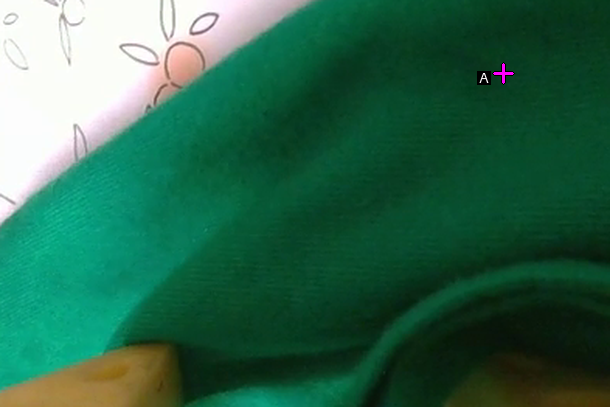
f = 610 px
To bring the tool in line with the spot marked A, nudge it right.
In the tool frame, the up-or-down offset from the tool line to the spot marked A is 0.044 m up.
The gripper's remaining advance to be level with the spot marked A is 0.008 m.
